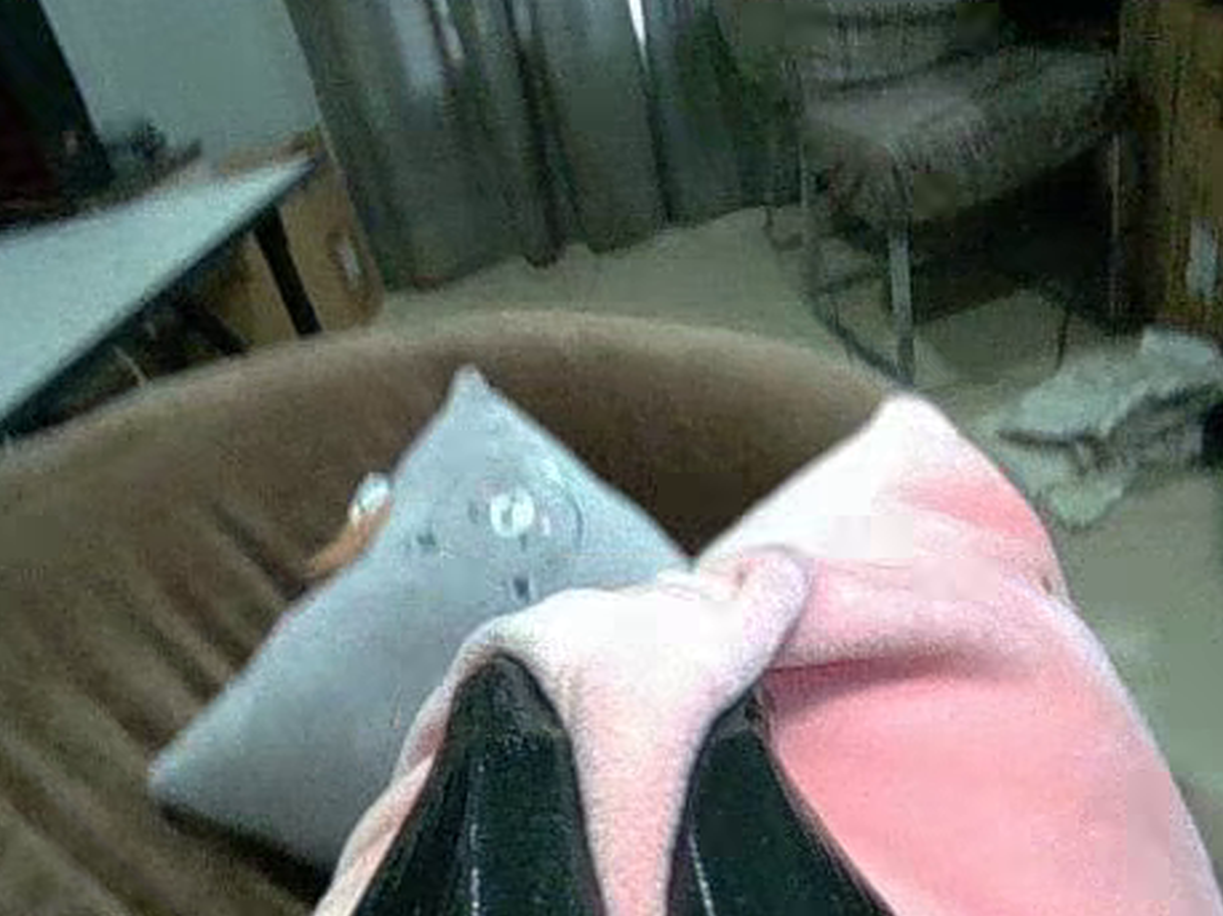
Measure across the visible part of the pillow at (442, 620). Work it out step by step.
True span: about 25.9 cm
Opposite edges: (261, 837), (577, 461)
Span in pixels = sqrt((577 - 261)^2 + (837 - 461)^2) = 491 px
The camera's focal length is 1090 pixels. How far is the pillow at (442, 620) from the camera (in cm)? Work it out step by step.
Depth = focal length * true span / span in pixels = 1090 * 25.9 / 491 = 57.5 cm
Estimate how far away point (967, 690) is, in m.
0.116
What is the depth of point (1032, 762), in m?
0.115
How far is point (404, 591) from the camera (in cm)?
54.4
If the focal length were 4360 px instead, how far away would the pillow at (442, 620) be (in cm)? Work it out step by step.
Depth = focal length * true span / span in pixels = 4360 * 25.9 / 491 = 230.0 cm
